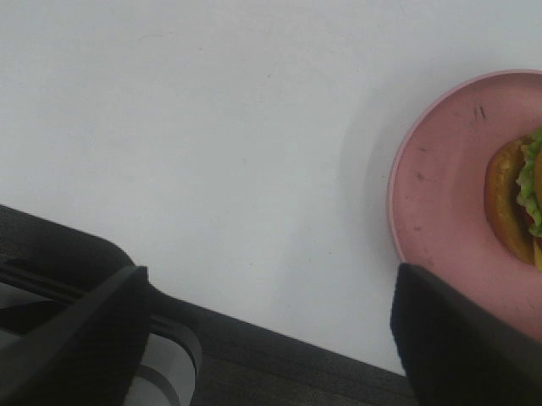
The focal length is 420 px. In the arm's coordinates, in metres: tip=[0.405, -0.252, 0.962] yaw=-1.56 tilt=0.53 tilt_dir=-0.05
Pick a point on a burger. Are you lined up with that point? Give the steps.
Burger: pixel (511, 206)
Where the gripper would land: (254, 270)
Offset right in the image ≈ 0.180 m
Offset up in the image ≈ 0.045 m
Image right, in the arm's axes = (cos(yaw), sin(yaw)) = (cos(-1.56), sin(-1.56)) = (0.011, -1.000)
Image up, in the arm's axes = (-sin(yaw), cos(yaw)) = (1.000, 0.011)
Move = offset right * image right + offset up * image up = 0.180 * (0.011, -1.000) + 0.045 * (1.000, 0.011) = (0.047, -0.180) m
Goal = tip + move = (0.405, -0.252) + (0.047, -0.180) = (0.452, -0.432) m
Distance to move = sqrt(0.047^2 + (-0.180)^2) = 0.186 m
Lined up (within 0.02 m)? 0.186 >= 0.02, so no
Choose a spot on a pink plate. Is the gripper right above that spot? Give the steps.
Pink plate: pixel (440, 211)
Where the gripper would land: (254, 270)
Offset right in the image ≈ 0.135 m
Offset up in the image ≈ 0.043 m
Image right, in the arm's axes = (cos(yaw), sin(yaw)) = (cos(-1.56), sin(-1.56)) = (0.011, -1.000)
Image up, in the arm's axes = (-sin(yaw), cos(yaw)) = (1.000, 0.011)
Move = offset right * image right + offset up * image up = 0.135 * (0.011, -1.000) + 0.043 * (1.000, 0.011) = (0.044, -0.135) m
Goal = tip + move = (0.405, -0.252) + (0.044, -0.135) = (0.449, -0.387) m
Distance to move = sqrt(0.044^2 + (-0.135)^2) = 0.142 m
Lined up (within 0.02 m)? 0.142 >= 0.02, so no
